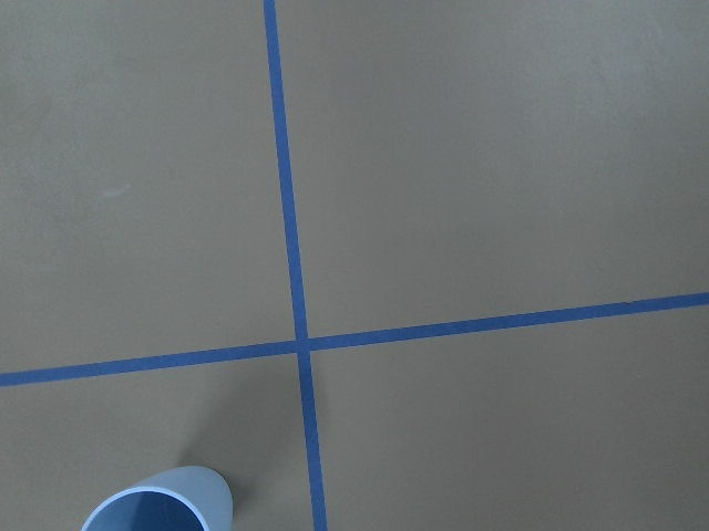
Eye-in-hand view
Input: Let me know the depth of pixel <23, 76>. (in cm) No need to be exact. Format: JSON
Output: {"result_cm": 44}
Input: Please tell me the depth of pixel <398, 177> as seen from the camera. (in cm) No need to be exact. Format: JSON
Output: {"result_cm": 43}
Input: Can you tell how far pixel <196, 379> is from the camera (cm)? No need to be exact. Format: JSON
Output: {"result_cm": 41}
